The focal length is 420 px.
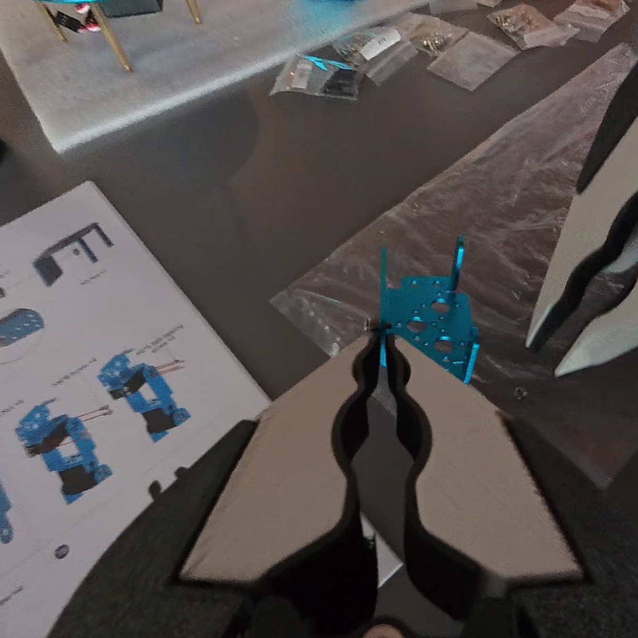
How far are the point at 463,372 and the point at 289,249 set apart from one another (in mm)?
132

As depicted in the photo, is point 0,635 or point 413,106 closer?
point 0,635

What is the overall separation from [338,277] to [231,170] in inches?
4.27

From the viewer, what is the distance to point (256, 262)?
246 millimetres

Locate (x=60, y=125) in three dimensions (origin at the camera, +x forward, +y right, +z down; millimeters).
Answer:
(327, -160, -121)

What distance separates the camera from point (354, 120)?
0.978ft

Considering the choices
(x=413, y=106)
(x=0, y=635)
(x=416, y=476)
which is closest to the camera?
(x=416, y=476)

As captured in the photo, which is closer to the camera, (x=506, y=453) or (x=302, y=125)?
(x=506, y=453)

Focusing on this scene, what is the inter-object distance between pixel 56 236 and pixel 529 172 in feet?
0.911

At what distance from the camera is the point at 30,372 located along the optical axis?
22.9cm

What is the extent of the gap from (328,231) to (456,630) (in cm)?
20.4

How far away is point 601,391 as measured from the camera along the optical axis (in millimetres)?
172

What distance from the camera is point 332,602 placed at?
0.485ft

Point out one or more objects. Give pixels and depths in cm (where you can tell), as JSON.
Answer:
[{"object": "clear plastic bag", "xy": [512, 212]}, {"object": "blue perforated metal bracket", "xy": [430, 317], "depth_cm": 16.6}, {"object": "white foam board", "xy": [213, 38], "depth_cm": 36.1}, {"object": "printed instruction sheet", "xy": [23, 419], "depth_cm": 21.6}]

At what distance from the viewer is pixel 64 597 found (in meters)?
0.168

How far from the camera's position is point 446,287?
0.176 metres

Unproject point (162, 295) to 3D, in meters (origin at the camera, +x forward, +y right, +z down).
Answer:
(0.243, -0.078, -0.010)

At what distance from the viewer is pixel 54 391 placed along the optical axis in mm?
221
